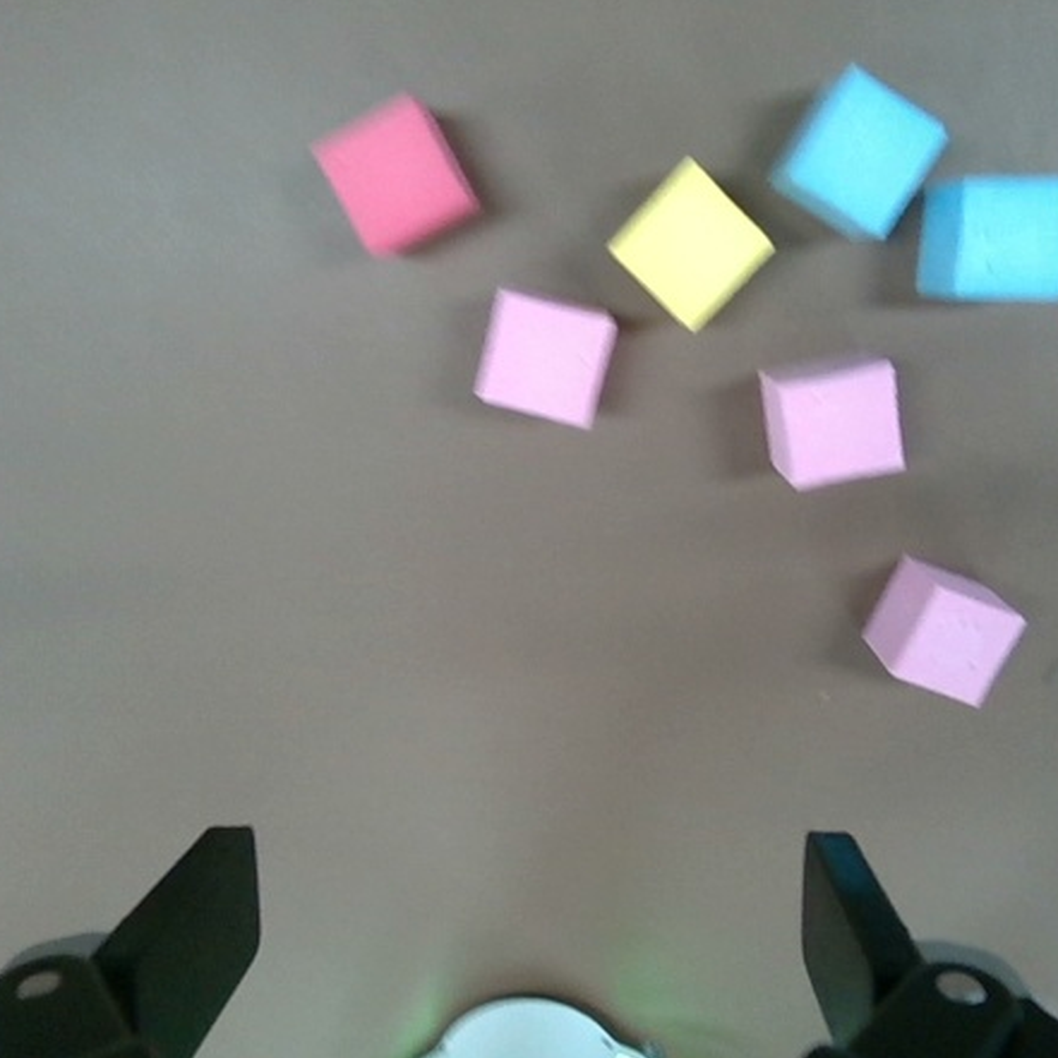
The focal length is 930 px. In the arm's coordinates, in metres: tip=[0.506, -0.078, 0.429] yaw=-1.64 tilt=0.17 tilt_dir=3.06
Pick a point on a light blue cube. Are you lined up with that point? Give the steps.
Light blue cube: pixel (864, 145)
Where the gripper would land: (572, 454)
Offset right in the picture: about 0.156 m
Offset up in the picture: about 0.171 m
Picture right, in the arm's axes = (cos(yaw), sin(yaw)) = (cos(-1.64), sin(-1.64)) = (-0.069, -0.998)
Picture up, in the arm's axes = (-sin(yaw), cos(yaw)) = (0.998, -0.069)
Move = offset right * picture right + offset up * picture up = 0.156 * (-0.069, -0.998) + 0.171 * (0.998, -0.069) = (0.160, -0.167) m
New position = tip + move = (0.506, -0.078) + (0.160, -0.167) = (0.666, -0.245) m
Length of the move = sqrt(0.160^2 + (-0.167)^2) = 0.231 m
Lined up (within 0.02 m)? 0.231 >= 0.02, so no
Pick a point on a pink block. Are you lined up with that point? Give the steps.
Pink block: pixel (392, 169)
Where the gripper would land: (572, 454)
Offset right in the picture: about -0.090 m
Offset up in the picture: about 0.163 m
Picture right, in the arm's axes = (cos(yaw), sin(yaw)) = (cos(-1.64), sin(-1.64)) = (-0.069, -0.998)
Picture up, in the arm's axes = (-sin(yaw), cos(yaw)) = (0.998, -0.069)
Move = offset right * picture right + offset up * picture up = -0.090 * (-0.069, -0.998) + 0.163 * (0.998, -0.069) = (0.169, 0.079) m
New position = tip + move = (0.506, -0.078) + (0.169, 0.079) = (0.675, 0.001) m
Length of the move = sqrt(0.169^2 + 0.079^2) = 0.187 m
Lined up (within 0.02 m)? 0.187 >= 0.02, so no
